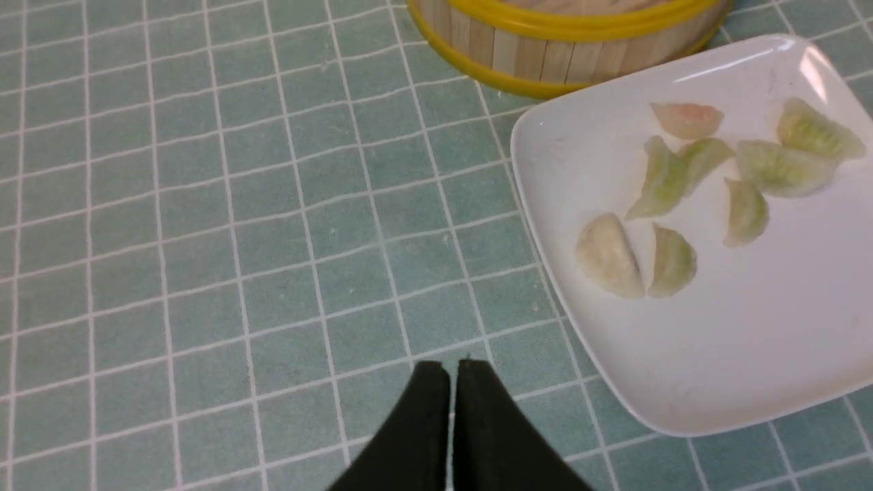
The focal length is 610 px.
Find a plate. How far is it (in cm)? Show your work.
Position in the image: (716, 369)
Endpoints: (667, 64), (776, 417)
Size in the image = sqrt((776 - 667)^2 + (417 - 64)^2) = 369 px
True size ≈ 24.0 cm
Depth = focal length * true size / size in the image = 610 * 24.0 / 369 = 39.7 cm
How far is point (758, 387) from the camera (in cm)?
35.7
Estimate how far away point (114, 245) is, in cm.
41.3
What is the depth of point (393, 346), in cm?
38.0
